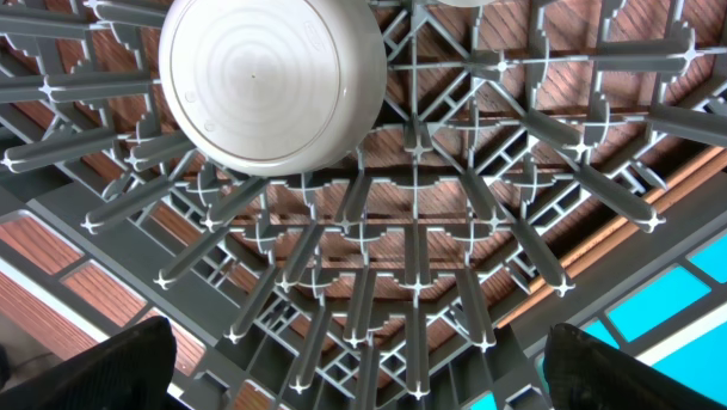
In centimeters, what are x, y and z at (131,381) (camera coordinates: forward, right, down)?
(7.9, -4.7, 3.6)

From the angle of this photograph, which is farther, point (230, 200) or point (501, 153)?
point (501, 153)

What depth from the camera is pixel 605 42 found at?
22.7 centimetres

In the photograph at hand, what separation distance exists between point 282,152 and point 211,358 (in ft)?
0.566

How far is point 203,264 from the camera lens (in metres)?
0.310

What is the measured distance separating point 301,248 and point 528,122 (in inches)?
6.43

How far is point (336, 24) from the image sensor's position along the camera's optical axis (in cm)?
16.7

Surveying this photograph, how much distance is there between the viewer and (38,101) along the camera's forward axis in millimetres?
284

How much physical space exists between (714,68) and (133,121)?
15.20 inches

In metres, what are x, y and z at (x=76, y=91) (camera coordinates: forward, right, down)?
(0.206, -0.155, -0.061)

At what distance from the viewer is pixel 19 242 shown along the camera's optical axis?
11.50 inches

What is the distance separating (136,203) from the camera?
9.95 inches

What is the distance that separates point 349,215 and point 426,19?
12.7 cm

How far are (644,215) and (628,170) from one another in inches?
3.32

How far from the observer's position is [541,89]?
0.824ft

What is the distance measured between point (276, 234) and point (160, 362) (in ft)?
0.641

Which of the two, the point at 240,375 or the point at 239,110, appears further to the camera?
the point at 240,375

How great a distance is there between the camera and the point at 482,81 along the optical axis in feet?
0.791

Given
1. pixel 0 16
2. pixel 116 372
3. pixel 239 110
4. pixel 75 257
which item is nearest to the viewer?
pixel 116 372

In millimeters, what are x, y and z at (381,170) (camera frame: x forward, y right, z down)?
(277, 13, -25)

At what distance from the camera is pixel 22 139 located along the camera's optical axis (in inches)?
11.82

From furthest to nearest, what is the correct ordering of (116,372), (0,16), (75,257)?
(75,257), (0,16), (116,372)
